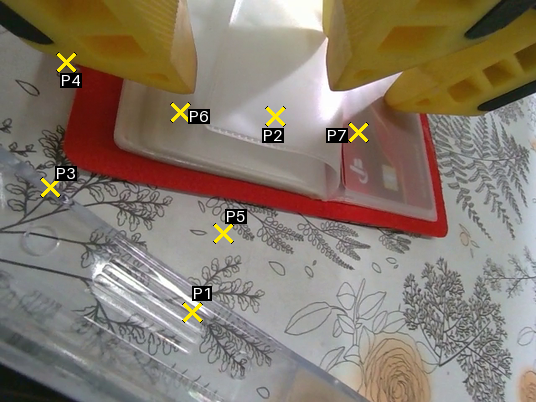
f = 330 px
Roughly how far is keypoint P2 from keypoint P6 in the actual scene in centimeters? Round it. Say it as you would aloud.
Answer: three centimetres
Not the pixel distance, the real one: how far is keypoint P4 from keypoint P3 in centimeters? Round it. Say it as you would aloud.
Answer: four centimetres
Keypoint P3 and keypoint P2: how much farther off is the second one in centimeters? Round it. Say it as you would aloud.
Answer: three centimetres
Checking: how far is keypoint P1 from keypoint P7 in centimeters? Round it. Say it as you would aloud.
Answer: nine centimetres
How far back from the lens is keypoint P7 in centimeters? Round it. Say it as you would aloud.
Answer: fourteen centimetres
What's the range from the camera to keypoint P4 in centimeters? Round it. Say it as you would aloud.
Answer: nine centimetres
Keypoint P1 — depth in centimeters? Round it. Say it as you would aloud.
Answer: nine centimetres
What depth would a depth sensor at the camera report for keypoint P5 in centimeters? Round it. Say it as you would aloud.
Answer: ten centimetres
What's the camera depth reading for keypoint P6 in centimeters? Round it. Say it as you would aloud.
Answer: ten centimetres
